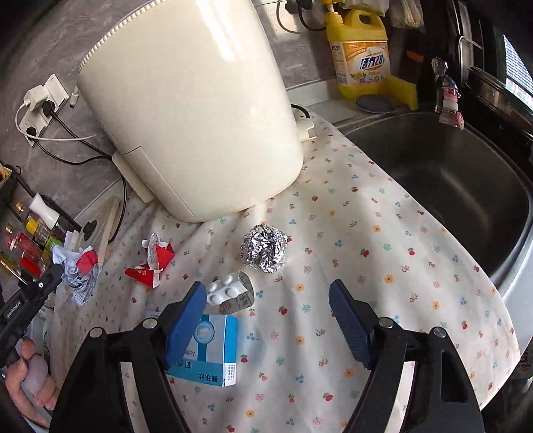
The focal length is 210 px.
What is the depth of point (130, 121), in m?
0.134
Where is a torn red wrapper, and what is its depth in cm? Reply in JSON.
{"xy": [151, 262], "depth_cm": 21.6}
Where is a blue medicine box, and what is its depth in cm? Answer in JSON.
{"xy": [207, 353], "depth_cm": 14.0}
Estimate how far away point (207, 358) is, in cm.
13.8
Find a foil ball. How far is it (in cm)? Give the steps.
Position in the image: (265, 248)
Edge pixels: (257, 269), (271, 226)
Apparent size = √((271 - 257)² + (269 - 226)²) = 45 px
True size ≈ 4.0 cm
Depth = focal length × true size / apparent size = 210 × 4.0 / 45 = 18.7 cm
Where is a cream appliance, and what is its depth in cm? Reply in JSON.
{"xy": [193, 109], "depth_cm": 14.1}
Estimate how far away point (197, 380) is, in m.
0.128
